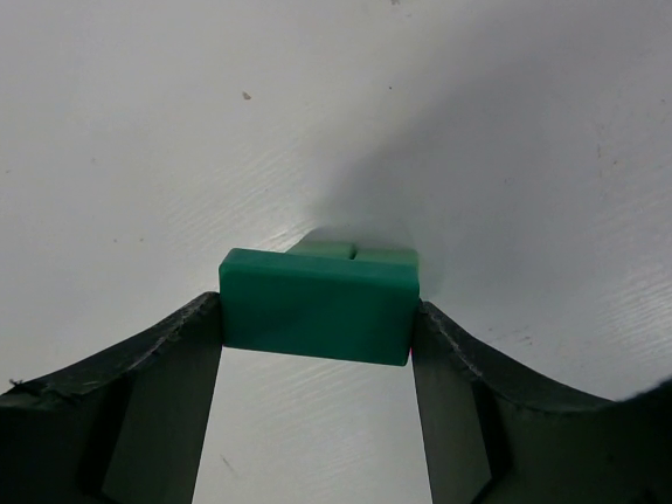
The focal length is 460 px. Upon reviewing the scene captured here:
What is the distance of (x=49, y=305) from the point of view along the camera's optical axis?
0.27 m

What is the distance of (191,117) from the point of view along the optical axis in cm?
23.2

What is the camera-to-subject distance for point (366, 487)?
257mm

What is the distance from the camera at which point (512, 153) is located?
0.21 meters

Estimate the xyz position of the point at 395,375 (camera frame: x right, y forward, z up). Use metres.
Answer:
(0.031, 0.241, -0.065)

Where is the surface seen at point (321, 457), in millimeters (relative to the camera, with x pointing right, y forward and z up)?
(-8, 258, -117)

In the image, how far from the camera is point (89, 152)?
0.24 meters

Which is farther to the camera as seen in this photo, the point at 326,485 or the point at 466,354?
the point at 326,485

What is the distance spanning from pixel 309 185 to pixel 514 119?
100 millimetres

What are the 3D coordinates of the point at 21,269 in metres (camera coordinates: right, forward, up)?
(-0.184, 0.266, -0.010)

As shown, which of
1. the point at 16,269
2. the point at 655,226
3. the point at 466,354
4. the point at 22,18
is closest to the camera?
the point at 466,354

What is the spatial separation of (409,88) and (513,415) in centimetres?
17.9

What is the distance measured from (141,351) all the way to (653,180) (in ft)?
0.72

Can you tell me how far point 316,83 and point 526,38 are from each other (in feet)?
0.31

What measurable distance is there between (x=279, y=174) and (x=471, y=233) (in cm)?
9.8

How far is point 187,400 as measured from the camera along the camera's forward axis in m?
0.11

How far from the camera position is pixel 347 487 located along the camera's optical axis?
0.26 metres

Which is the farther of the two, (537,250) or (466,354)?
(537,250)

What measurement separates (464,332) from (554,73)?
0.488 feet

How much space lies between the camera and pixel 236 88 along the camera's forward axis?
0.739 ft

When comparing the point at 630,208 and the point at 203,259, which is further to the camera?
the point at 203,259

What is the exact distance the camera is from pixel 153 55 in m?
0.23

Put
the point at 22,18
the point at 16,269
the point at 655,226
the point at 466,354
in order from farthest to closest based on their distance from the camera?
the point at 16,269 > the point at 22,18 > the point at 655,226 > the point at 466,354
